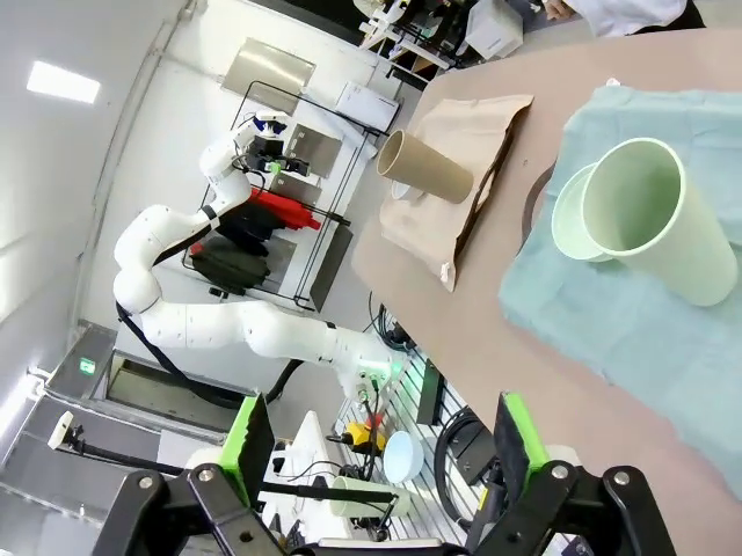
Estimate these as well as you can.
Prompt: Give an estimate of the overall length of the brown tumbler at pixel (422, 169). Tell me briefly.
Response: I'd put the brown tumbler at pixel (422, 169) at 17.1 cm.

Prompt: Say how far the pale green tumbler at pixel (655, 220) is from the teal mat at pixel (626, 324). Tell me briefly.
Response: 11.7 cm

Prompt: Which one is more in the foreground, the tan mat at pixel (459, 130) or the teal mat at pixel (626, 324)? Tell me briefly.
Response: The teal mat, I think.

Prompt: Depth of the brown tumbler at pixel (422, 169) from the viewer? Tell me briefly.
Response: Depth: 68.6 cm.

